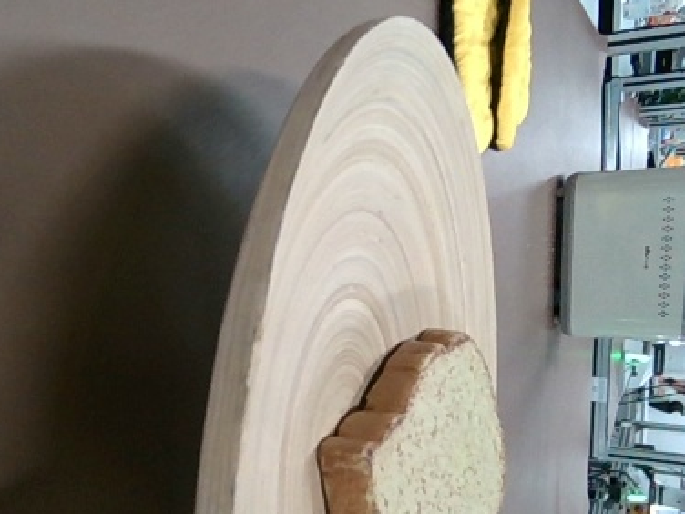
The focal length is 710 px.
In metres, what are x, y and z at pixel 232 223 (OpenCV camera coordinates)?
(-0.043, -0.013, 0.272)

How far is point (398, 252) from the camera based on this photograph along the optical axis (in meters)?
0.275

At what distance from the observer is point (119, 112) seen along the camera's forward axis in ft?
0.700

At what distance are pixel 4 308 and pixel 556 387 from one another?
1.085 meters

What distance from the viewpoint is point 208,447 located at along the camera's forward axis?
12.4 centimetres

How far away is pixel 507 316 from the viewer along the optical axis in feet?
2.549

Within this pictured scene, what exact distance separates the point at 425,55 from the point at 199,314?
0.117 m

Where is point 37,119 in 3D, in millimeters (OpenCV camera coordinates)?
(-81, -37, 183)

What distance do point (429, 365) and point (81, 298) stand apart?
0.134 m

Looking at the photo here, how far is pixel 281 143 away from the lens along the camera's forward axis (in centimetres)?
15.9

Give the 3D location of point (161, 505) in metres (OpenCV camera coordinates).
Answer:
(-0.061, 0.084, 0.227)

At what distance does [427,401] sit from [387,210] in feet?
0.241

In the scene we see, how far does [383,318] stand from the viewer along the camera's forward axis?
0.270 m

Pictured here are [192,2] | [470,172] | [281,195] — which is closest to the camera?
[281,195]

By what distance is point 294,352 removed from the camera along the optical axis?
200mm

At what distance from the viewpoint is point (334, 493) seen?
0.225m

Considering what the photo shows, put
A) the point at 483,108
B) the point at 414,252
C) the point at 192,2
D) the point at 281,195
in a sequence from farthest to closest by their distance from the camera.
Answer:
the point at 483,108 > the point at 414,252 > the point at 192,2 > the point at 281,195

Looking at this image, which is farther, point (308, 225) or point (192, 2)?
point (192, 2)

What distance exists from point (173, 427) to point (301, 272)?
80 millimetres

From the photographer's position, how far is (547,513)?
1.101 m

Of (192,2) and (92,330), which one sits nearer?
(92,330)

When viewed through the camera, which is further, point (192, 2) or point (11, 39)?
point (192, 2)

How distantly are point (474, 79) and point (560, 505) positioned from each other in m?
0.943
